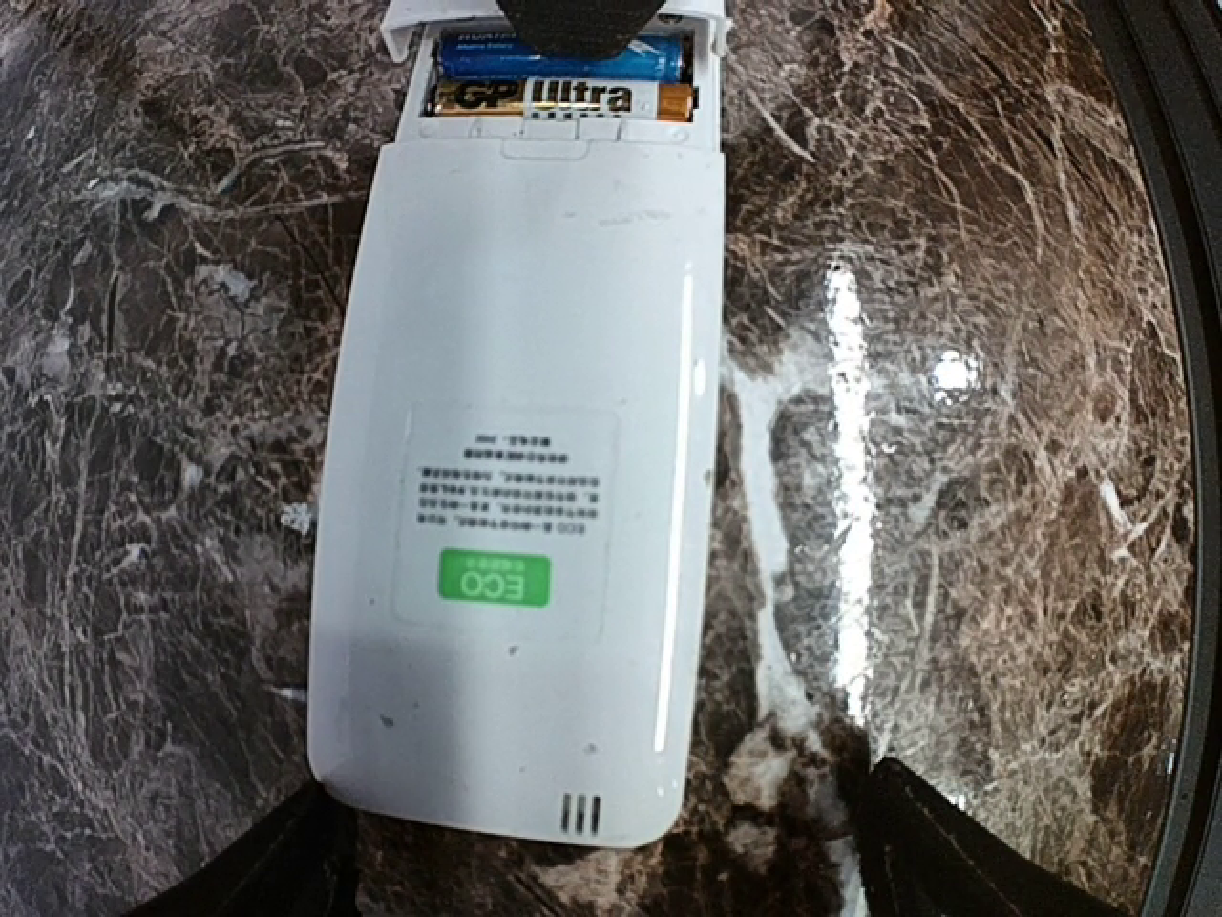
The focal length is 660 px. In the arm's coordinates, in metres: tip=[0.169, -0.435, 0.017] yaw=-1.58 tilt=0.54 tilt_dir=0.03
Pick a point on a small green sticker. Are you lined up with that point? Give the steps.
Small green sticker: pixel (472, 574)
Where the gripper would land: (610, 807)
Gap right in the image ~ -0.017 m
Gap up in the image ~ 0.038 m
Image right, in the arm's axes = (cos(yaw), sin(yaw)) = (cos(-1.58), sin(-1.58)) = (-0.009, -1.000)
Image up, in the arm's axes = (-sin(yaw), cos(yaw)) = (1.000, -0.009)
Move = gap right * image right + gap up * image up = -0.017 * (-0.009, -1.000) + 0.038 * (1.000, -0.009) = (0.038, 0.017) m
New position = tip + move = (0.169, -0.435) + (0.038, 0.017) = (0.207, -0.418) m
Distance to move = sqrt(0.038**2 + 0.017**2) = 0.042 m
Lined up (within 0.02 m)? 0.042 >= 0.02, so no
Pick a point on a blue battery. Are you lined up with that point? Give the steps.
Blue battery: pixel (468, 56)
Where the gripper would land: (610, 807)
Gap right in the image ~ -0.021 m
Gap up in the image ~ 0.123 m
Image right, in the arm's axes = (cos(yaw), sin(yaw)) = (cos(-1.58), sin(-1.58)) = (-0.009, -1.000)
Image up, in the arm's axes = (-sin(yaw), cos(yaw)) = (1.000, -0.009)
Move = gap right * image right + gap up * image up = -0.021 * (-0.009, -1.000) + 0.123 * (1.000, -0.009) = (0.123, 0.020) m
New position = tip + move = (0.169, -0.435) + (0.123, 0.020) = (0.292, -0.415) m
Distance to move = sqrt(0.123**2 + 0.020**2) = 0.125 m
Lined up (within 0.02 m)? 0.125 >= 0.02, so no
